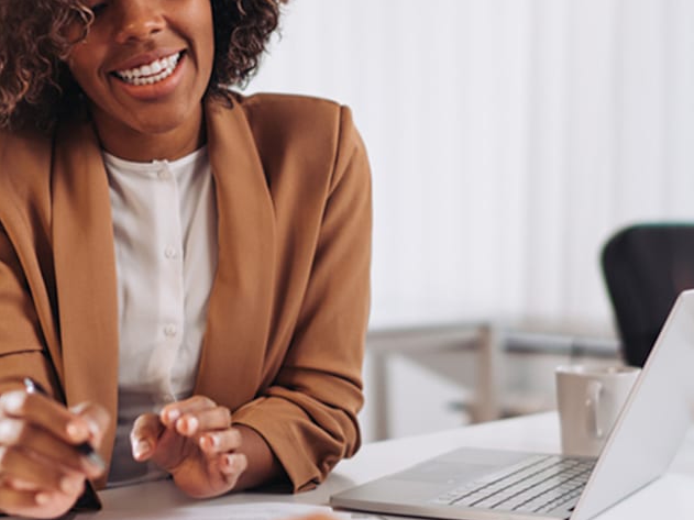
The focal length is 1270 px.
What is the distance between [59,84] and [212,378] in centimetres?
38

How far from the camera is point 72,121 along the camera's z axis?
4.67 feet

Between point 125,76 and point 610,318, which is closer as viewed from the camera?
point 125,76

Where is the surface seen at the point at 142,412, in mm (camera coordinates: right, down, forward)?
(-223, 166, 1393)

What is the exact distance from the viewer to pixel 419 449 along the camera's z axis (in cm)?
142

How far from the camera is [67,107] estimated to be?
1437 millimetres

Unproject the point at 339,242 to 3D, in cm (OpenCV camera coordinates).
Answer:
(-1, -2, 141)

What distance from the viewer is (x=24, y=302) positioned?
128 centimetres

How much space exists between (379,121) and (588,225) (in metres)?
0.76

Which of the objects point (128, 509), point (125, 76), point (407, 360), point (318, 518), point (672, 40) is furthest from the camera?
point (407, 360)

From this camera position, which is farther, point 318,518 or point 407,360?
point 407,360

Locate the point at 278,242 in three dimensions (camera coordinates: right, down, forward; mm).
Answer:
(-74, -19, 1383)

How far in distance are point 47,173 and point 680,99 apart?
2.15 meters

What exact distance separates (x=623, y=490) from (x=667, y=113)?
2.13 meters

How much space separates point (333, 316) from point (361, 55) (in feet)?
8.19

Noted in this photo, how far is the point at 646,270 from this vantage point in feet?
7.24

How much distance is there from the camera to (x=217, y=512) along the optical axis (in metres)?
1.10

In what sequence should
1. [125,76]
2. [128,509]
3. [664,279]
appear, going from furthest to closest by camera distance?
1. [664,279]
2. [125,76]
3. [128,509]

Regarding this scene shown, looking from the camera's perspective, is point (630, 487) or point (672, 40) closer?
point (630, 487)

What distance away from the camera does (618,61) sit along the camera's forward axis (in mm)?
3217

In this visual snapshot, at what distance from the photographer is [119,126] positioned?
144 centimetres

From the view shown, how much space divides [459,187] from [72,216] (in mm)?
2361

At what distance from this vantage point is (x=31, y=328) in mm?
1269
